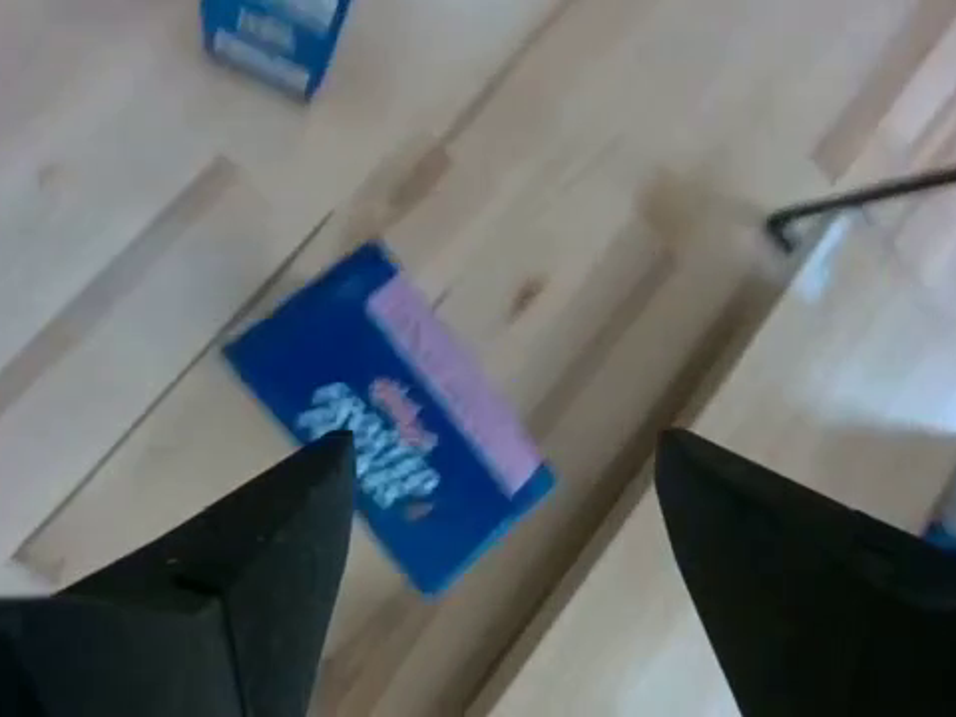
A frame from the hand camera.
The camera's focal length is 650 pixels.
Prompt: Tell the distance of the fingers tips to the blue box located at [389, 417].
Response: I estimate 3.7 cm.

